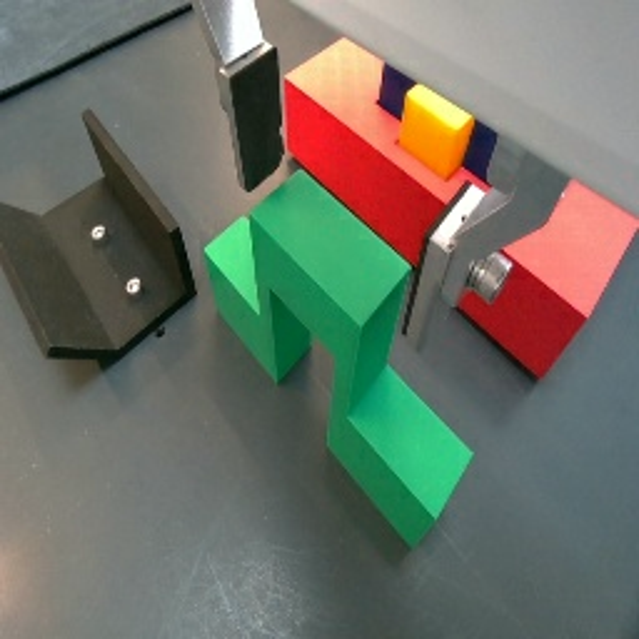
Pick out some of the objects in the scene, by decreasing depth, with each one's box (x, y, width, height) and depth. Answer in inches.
- red block: [285, 40, 354, 337]; 10.6 in
- black metal bracket: [0, 110, 195, 254]; 10.3 in
- dark blue block: [377, 62, 37, 58]; 10.2 in
- dark blue block: [462, 120, 35, 62]; 9.0 in
- yellow block: [399, 85, 75, 95]; 9.0 in
- green block: [205, 172, 267, 375]; 5.8 in

